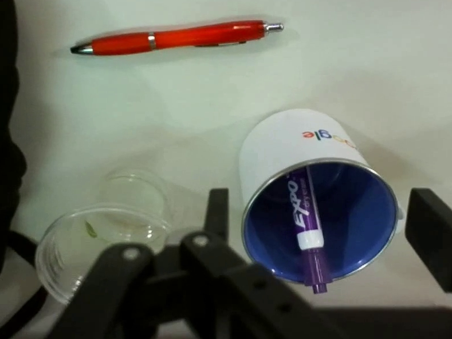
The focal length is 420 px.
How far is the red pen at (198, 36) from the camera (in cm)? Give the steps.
True size ≈ 13.7 cm
Edges: (71, 50), (282, 27)
Apparent size = √((282 − 71)² + (50 − 27)²) = 212 px
Depth = focal length × true size / apparent size = 420 × 13.7 / 212 = 27.1 cm
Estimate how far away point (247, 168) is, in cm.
28.5
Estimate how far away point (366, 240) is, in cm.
29.5
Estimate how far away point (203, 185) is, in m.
0.336
